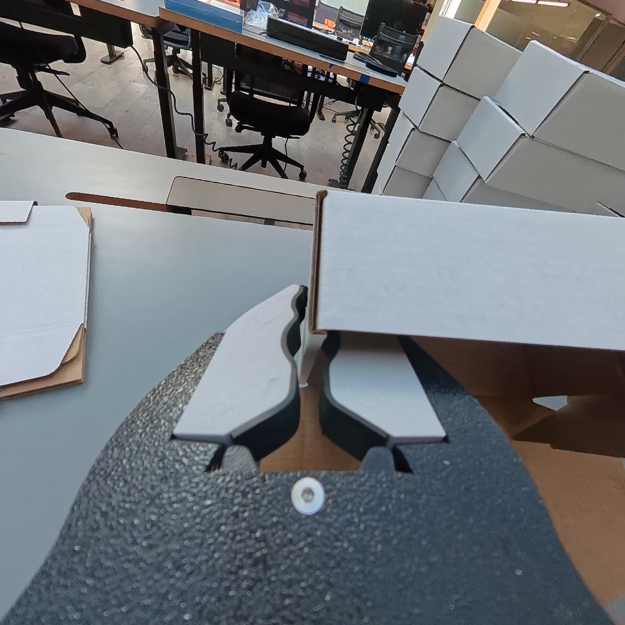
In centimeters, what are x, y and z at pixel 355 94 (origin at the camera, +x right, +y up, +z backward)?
(22.8, 115.3, -142.6)

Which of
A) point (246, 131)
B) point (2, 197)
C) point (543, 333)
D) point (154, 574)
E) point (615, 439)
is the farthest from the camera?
point (246, 131)

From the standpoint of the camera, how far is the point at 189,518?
0.05 meters

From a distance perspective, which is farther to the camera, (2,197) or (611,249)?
(2,197)

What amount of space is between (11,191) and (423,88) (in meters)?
0.56

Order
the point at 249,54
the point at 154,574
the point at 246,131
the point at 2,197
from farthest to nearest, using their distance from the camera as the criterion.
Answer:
1. the point at 246,131
2. the point at 249,54
3. the point at 2,197
4. the point at 154,574

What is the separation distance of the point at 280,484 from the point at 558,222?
0.11 meters

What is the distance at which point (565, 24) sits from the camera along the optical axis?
16.343 ft

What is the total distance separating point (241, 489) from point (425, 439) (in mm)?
41

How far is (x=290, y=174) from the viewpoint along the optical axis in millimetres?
2257

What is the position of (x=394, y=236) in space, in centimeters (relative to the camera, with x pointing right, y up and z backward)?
(2.6, 2.4, -8.6)

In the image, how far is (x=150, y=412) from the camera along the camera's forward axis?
0.07 m

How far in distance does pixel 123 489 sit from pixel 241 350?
4.3cm

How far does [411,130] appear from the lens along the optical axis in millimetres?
403

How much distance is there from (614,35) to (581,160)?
8.60 metres

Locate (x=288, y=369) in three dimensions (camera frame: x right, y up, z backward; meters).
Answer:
(-0.007, -0.017, -0.079)

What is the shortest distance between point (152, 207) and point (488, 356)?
17.93 inches

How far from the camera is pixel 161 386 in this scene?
0.243ft

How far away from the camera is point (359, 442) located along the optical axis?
0.224 ft

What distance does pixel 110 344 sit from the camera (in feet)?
0.80

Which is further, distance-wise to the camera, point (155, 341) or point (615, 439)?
point (155, 341)

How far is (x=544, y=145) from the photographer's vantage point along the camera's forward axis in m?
0.28

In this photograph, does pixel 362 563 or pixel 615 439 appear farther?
pixel 615 439
